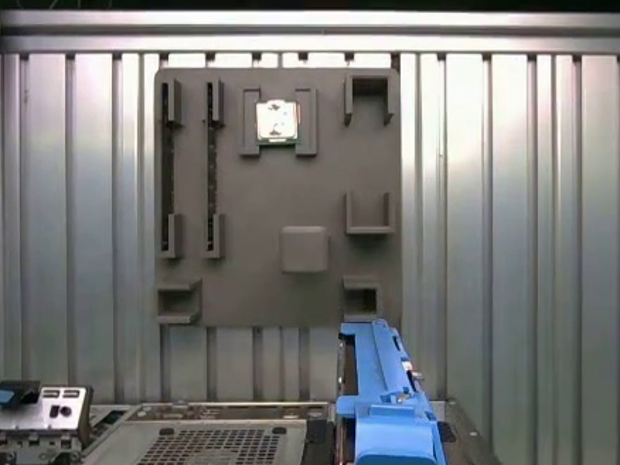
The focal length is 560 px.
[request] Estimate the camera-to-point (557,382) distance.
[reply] 18.7 inches
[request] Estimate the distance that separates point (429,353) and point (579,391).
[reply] 5.4 inches
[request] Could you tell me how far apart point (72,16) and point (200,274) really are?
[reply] 9.7 inches
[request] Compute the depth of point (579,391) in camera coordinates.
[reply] 18.7 inches
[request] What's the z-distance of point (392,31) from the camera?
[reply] 19.0 inches
